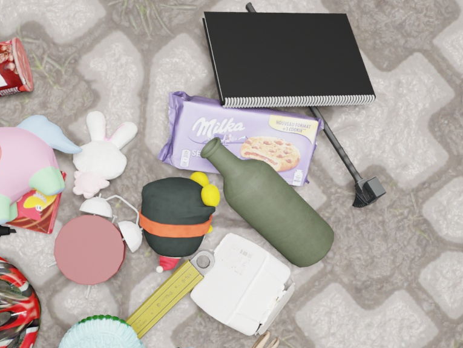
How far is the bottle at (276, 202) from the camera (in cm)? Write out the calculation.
Edges: (206, 143), (324, 257)
Real size ≈ 20.8 cm
Apparent size = √((324 − 206)² + (257 − 143)²) = 164 px
Focal length ≈ 560 px
Depth = focal length × real size ÷ apparent size = 560 × 20.8 ÷ 164 = 71.0 cm
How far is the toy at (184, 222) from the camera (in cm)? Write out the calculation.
Edges: (171, 177), (171, 269)
Real size ≈ 12.1 cm
Apparent size = 269 − 177 = 92 px
Depth = focal length × real size ÷ apparent size = 560 × 12.1 ÷ 92 = 73.7 cm
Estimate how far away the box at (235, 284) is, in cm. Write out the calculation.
Edges: (213, 251), (289, 298)
Real size ≈ 11.9 cm
Apparent size = √((289 − 213)² + (298 − 251)²) = 89 px
Depth = focal length × real size ÷ apparent size = 560 × 11.9 ÷ 89 = 74.9 cm
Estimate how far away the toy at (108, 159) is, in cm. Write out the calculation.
Edges: (103, 113), (75, 194)
Real size ≈ 11.6 cm
Apparent size = √((103 − 75)² + (194 − 113)²) = 86 px
Depth = focal length × real size ÷ apparent size = 560 × 11.6 ÷ 86 = 75.5 cm
